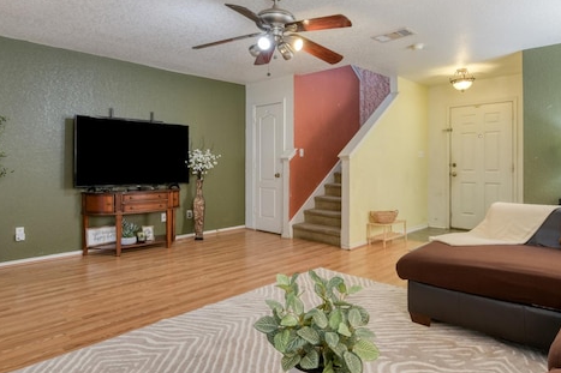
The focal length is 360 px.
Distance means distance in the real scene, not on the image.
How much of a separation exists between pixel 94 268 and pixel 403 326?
325 centimetres

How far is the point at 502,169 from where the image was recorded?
224 inches

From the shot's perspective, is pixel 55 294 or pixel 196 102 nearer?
pixel 55 294

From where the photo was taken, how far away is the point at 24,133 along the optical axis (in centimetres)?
414

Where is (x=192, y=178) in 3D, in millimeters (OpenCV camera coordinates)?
(-1334, -139, 5605)

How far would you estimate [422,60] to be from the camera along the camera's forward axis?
4688mm

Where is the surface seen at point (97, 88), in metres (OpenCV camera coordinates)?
(-2.32, -1.26, 4.63)

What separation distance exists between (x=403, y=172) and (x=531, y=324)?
3.98 meters

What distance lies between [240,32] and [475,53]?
2917 millimetres

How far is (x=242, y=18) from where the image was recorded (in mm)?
3306

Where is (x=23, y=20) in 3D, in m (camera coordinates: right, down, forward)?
(-2.46, -1.59, 3.47)

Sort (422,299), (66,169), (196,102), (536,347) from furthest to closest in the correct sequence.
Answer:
1. (196,102)
2. (66,169)
3. (422,299)
4. (536,347)

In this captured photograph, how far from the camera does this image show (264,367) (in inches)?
82.6

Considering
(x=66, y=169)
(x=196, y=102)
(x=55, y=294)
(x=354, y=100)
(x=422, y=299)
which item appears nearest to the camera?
(x=422, y=299)

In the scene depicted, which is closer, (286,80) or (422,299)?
(422,299)

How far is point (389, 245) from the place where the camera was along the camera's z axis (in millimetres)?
5105

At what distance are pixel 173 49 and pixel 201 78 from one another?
53.4 inches

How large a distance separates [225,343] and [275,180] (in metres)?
3.72

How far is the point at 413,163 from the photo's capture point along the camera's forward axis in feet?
20.2

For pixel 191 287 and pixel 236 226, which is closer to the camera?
pixel 191 287

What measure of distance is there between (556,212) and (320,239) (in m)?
3.07

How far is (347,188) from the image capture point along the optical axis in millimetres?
4918

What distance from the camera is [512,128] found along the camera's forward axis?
5.56 m
